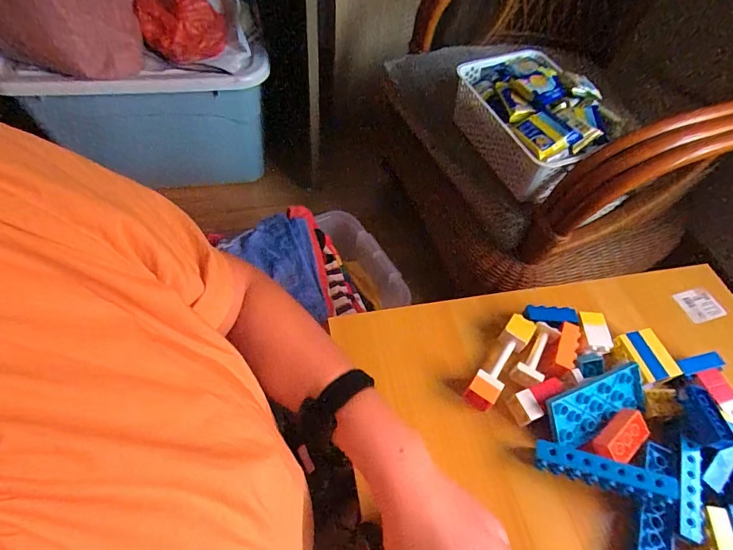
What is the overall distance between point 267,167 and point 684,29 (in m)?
1.216

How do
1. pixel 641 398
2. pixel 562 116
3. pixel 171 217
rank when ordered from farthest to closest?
pixel 562 116
pixel 641 398
pixel 171 217

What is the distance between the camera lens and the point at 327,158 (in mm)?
1266

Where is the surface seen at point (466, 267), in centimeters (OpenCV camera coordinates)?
(21.8, -1.6, 90.2)

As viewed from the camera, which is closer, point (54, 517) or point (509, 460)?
point (54, 517)

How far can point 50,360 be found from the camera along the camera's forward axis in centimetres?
17.4

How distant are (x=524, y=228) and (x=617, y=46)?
2.536 ft

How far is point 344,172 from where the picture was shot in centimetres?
128.8

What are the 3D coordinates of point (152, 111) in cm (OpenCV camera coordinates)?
(-53.5, -40.9, 103.8)

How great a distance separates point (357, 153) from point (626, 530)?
1081 mm

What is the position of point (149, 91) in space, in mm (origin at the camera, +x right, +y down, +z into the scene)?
(-509, -432, 975)

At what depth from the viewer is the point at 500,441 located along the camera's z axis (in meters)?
0.475

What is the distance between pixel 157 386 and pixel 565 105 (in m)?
0.811

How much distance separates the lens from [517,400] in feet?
1.565

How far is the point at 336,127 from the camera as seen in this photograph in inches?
48.49

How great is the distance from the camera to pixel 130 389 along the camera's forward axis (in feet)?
0.654

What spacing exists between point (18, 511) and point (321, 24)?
1426 mm

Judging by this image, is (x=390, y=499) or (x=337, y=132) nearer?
(x=390, y=499)

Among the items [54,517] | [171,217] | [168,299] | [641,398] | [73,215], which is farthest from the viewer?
[641,398]

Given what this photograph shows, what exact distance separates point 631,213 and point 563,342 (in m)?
0.459

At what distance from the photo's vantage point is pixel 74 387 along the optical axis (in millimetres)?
176

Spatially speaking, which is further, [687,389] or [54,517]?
[687,389]

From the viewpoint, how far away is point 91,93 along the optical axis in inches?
38.11
